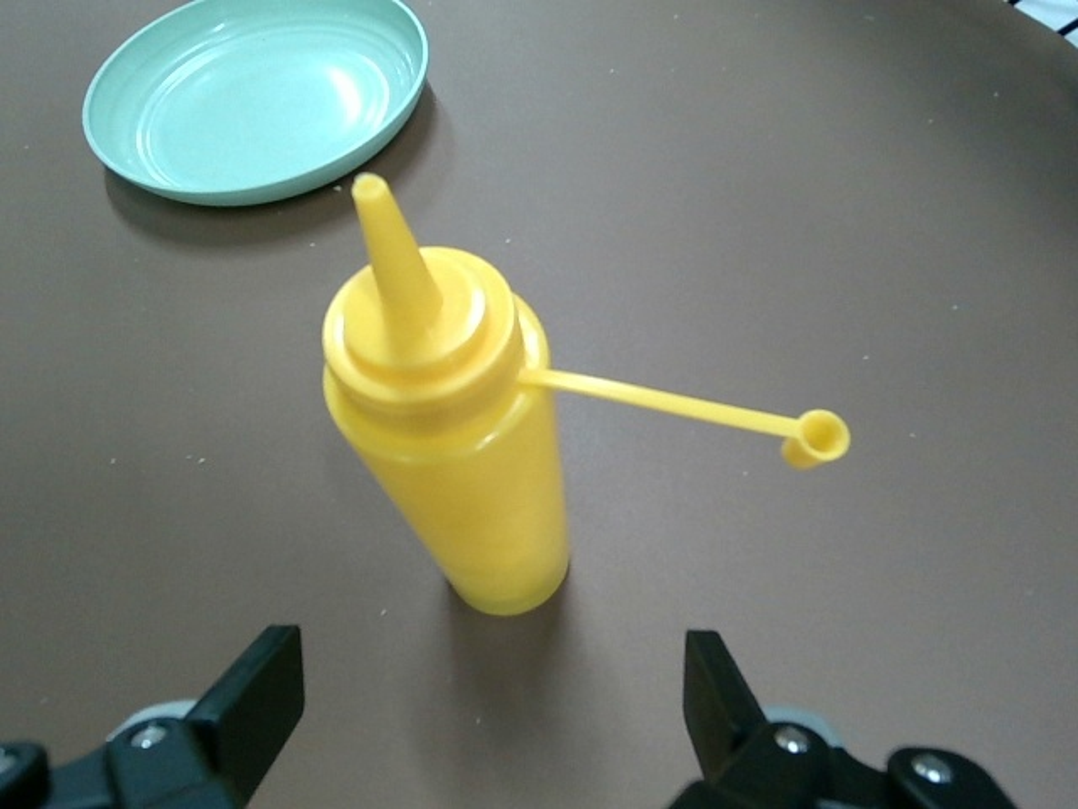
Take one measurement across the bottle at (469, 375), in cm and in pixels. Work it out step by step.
Actual size ≈ 4.5 cm
Edges: (359, 455), (540, 325)
Size in pixels = √((540 - 359)² + (455 - 325)²) = 223 px
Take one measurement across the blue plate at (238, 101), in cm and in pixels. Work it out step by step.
Actual size ≈ 19.2 cm
Edges: (85, 102), (416, 102)
Size in pixels = 416 - 85 = 331 px
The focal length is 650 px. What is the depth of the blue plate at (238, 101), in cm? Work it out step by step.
Depth = focal length × actual size / size in pixels = 650 × 19.2 / 331 = 37.7 cm
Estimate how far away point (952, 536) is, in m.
0.25
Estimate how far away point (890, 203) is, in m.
0.33
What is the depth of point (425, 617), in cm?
24.2
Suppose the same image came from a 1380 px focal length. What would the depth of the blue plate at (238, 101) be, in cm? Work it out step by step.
Depth = focal length × actual size / size in pixels = 1380 × 19.2 / 331 = 80.0 cm
